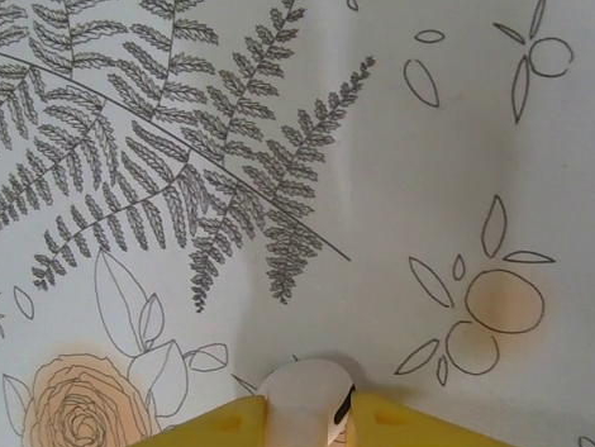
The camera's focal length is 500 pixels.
- Point (347, 347) and point (15, 129): which of them is farther from the lens? Answer in a sentence.
- Comparing point (347, 347) with point (15, 129), the object at greater depth is point (15, 129).
- Guess how far point (315, 337) is from the lens. Answer in a sentence.
- Relative to the camera, point (315, 337) sits at a depth of 9.7 centimetres.
- What's the front-to-back distance from point (532, 94) to point (155, 336), relative to the camera? Answer in a sentence.
- The difference in camera distance, point (155, 336) minus point (532, 94), is 2.7 centimetres.
- Let me know whether the tabletop located at (462, 118) is farther from the camera than 4 centimetres. True or false?
- true
- What's the depth to point (394, 204)? Answer in a sentence.
- From the lens, point (394, 204) is about 9.1 centimetres away.
- Estimate the distance from the camera to point (210, 351). Answer in a sentence.
- Along the camera's viewing axis, point (210, 351) is 10.5 centimetres out.
